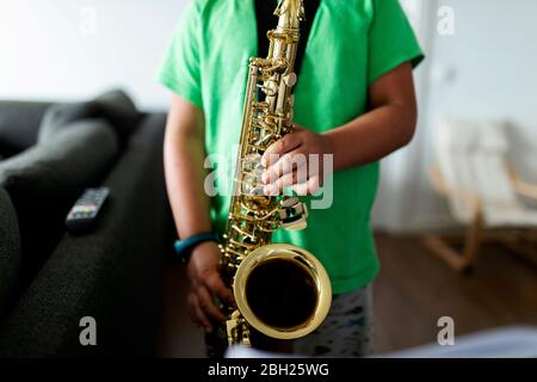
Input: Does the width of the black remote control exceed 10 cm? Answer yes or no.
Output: No.
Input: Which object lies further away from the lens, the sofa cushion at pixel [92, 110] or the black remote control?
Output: The sofa cushion.
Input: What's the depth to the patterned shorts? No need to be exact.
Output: Approx. 102 cm.
